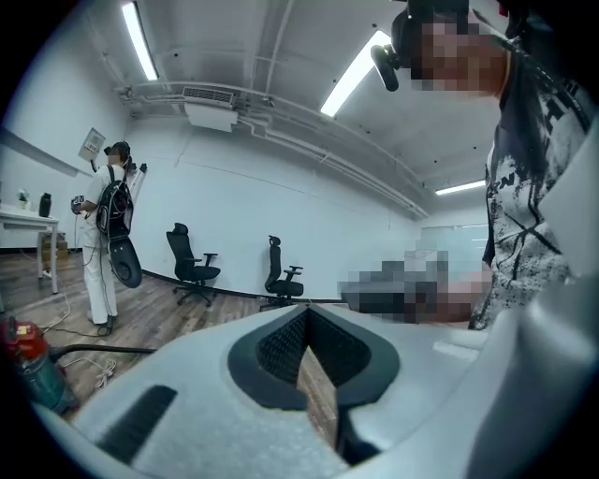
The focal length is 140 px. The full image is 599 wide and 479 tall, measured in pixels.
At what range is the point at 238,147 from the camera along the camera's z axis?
7.567ft

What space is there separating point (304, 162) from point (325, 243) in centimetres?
176.4

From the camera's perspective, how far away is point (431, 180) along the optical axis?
308.4 cm

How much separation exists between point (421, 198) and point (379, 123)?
3.007 metres

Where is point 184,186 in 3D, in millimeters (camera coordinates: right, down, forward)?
(-2099, -880, 1980)

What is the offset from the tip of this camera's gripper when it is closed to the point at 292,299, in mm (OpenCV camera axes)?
(-240, 1177, 2503)

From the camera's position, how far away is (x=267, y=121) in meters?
1.948

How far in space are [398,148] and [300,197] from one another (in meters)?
2.709

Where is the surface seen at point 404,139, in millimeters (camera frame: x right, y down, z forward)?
(2247, -2175, 2413)

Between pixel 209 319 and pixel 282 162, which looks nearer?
pixel 209 319

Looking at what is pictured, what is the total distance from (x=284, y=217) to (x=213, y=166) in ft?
5.292

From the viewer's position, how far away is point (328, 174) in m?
2.970

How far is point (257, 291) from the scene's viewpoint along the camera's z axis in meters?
2.407

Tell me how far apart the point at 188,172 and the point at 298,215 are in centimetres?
220.6

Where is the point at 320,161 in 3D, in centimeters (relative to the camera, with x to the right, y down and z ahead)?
(30.8, -144.4, 252.1)

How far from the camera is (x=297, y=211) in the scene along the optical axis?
2.693m

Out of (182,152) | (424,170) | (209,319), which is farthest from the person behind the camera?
(424,170)

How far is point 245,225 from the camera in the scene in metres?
2.359

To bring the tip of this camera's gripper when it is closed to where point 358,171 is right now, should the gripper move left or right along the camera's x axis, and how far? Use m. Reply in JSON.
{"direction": "right", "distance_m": 1.082}

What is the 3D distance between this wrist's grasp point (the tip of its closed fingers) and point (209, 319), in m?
1.953

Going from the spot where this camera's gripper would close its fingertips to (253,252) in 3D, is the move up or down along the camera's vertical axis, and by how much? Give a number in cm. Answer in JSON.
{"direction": "down", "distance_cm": 21.8}

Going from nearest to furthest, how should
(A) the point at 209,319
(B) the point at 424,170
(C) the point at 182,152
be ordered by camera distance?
(A) the point at 209,319 < (C) the point at 182,152 < (B) the point at 424,170

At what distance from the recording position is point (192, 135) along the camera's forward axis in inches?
77.74

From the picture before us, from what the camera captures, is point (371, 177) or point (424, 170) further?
point (424, 170)

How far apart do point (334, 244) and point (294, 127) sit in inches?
100.14

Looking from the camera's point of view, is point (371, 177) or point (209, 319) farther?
point (371, 177)

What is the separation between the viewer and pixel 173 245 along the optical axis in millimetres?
1572
